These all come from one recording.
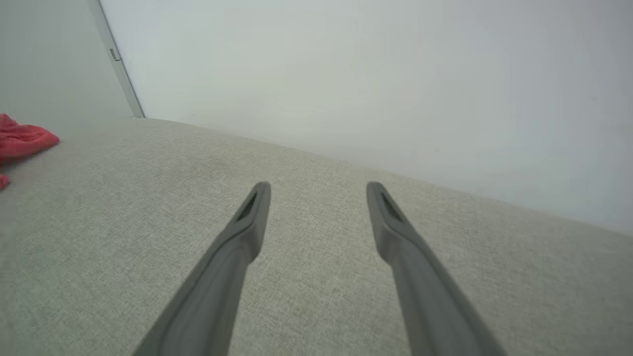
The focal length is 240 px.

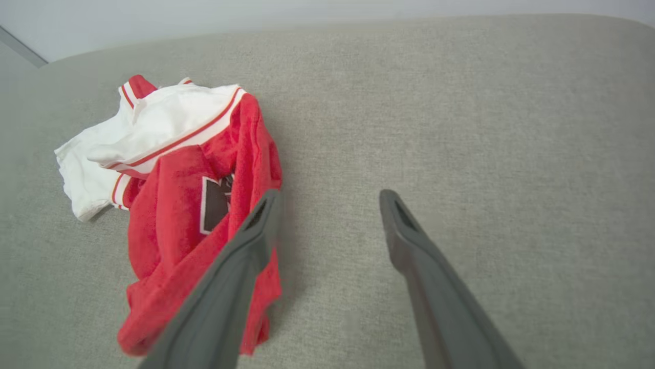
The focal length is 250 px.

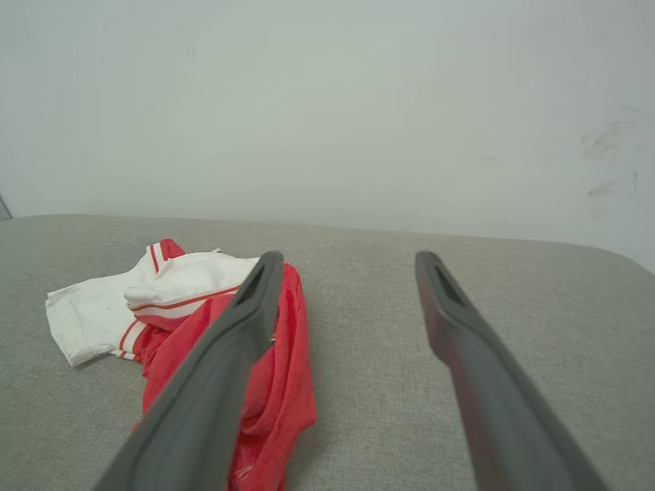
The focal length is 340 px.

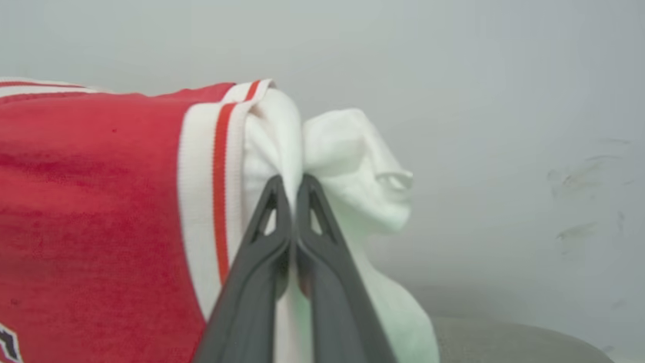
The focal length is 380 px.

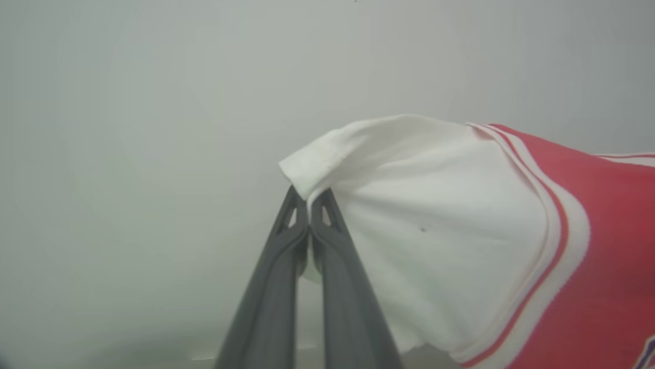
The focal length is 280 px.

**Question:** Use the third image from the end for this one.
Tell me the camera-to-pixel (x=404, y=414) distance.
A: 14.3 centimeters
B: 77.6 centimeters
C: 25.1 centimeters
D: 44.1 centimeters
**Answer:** C

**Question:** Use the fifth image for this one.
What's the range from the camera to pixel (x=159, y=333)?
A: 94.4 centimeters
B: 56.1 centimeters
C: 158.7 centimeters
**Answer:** B

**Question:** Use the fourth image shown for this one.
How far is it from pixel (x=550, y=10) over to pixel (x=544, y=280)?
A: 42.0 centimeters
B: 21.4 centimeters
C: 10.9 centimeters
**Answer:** A

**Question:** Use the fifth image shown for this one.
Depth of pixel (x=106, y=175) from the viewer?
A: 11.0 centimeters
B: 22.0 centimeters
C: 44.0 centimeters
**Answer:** C

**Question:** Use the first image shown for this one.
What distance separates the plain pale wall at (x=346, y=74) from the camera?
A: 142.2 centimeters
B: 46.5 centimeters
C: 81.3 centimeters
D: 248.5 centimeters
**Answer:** B

